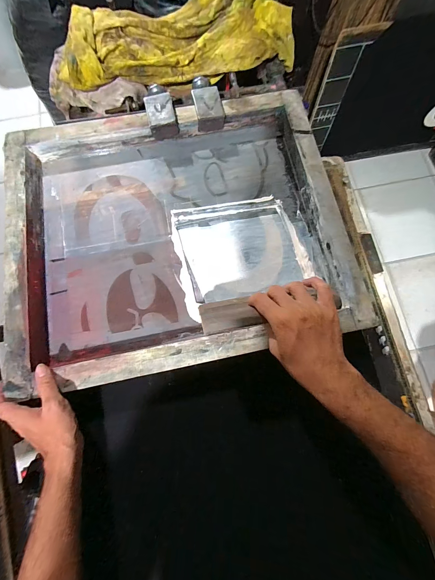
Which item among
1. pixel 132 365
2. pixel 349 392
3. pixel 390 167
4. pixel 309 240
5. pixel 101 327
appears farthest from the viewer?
pixel 390 167

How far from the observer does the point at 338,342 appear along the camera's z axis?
32.2 cm

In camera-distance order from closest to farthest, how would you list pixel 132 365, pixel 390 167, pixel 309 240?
pixel 132 365 → pixel 309 240 → pixel 390 167

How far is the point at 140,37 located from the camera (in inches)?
17.75

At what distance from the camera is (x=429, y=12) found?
75.1 cm

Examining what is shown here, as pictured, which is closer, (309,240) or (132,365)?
(132,365)

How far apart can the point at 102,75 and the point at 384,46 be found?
3.145ft

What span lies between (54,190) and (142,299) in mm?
281

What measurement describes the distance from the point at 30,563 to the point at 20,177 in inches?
20.97

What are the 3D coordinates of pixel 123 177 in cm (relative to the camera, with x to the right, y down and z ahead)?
(-19.0, -22.7, 49.3)

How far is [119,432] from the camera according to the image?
42.9 centimetres

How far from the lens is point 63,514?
1.074ft

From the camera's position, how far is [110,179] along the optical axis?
493mm

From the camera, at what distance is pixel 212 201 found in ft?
1.601

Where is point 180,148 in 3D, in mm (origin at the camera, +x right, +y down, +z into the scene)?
(-77, -292, 502)

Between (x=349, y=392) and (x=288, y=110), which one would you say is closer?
(x=349, y=392)

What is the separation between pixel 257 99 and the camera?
1.597 ft

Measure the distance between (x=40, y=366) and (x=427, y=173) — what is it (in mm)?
1776

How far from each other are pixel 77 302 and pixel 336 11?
4.672ft

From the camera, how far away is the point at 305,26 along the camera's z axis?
3.773 feet

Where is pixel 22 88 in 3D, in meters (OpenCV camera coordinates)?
(-1.126, -1.166, 1.343)

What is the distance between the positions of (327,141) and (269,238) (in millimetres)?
960

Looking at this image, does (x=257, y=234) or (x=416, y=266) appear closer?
(x=257, y=234)
